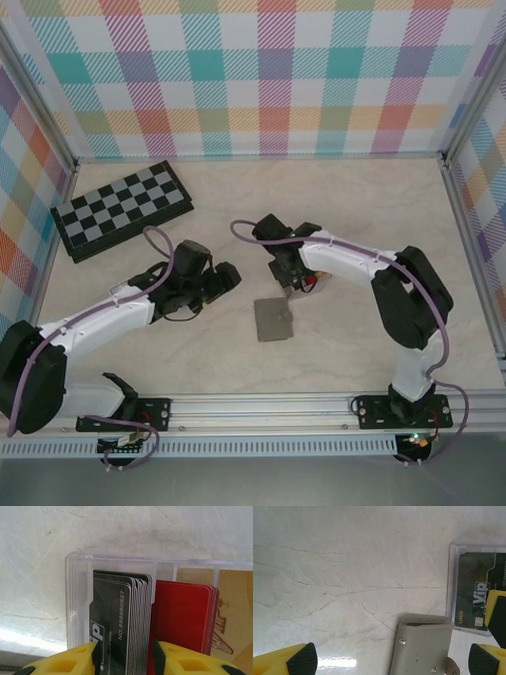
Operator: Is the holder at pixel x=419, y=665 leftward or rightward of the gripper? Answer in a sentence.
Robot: The holder at pixel x=419, y=665 lies to the gripper's right.
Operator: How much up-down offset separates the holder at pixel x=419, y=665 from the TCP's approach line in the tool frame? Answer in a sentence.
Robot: The gripper's vertical error to the holder at pixel x=419, y=665, expressed in its own frame, is 98 mm down.
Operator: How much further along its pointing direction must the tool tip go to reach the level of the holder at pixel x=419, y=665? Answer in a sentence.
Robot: The fingertips would come level with the holder at pixel x=419, y=665 after a forward move of 78 mm.
